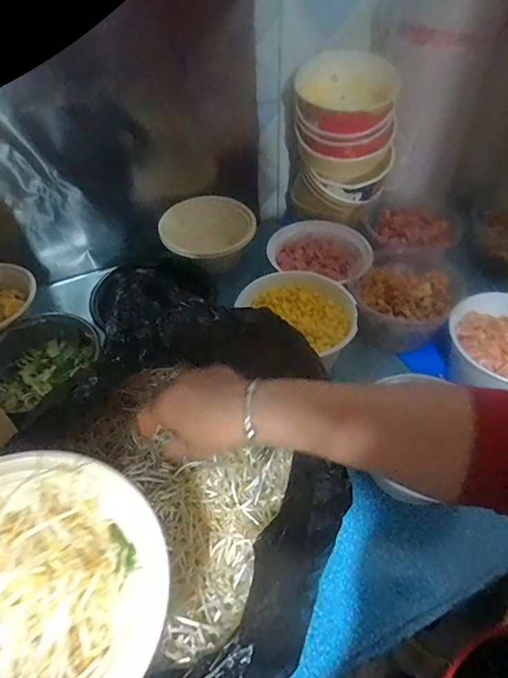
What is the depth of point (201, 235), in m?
0.772
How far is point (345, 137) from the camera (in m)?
0.683
